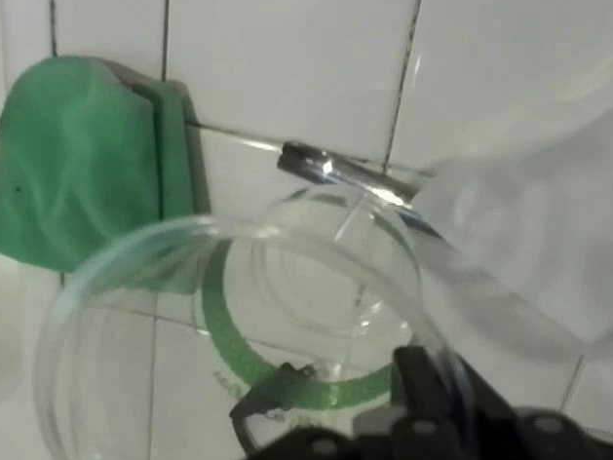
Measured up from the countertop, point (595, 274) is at 36 mm.
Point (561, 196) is 15 mm above the countertop.
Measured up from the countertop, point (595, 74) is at 0 mm.
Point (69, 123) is 18 mm above the countertop.
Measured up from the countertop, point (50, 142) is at 15 mm.
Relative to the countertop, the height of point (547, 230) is 21 mm.
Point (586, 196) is 16 mm above the countertop.
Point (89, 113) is 20 mm above the countertop.
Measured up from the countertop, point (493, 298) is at 0 mm.
